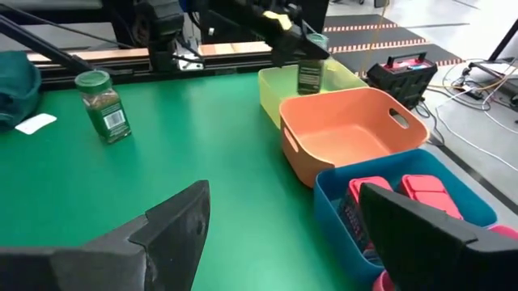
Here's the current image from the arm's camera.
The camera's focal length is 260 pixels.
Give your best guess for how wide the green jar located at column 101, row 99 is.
approx. 2.0 in
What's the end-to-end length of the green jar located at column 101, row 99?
approx. 4.5 in
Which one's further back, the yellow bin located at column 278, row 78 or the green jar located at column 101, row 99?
the yellow bin
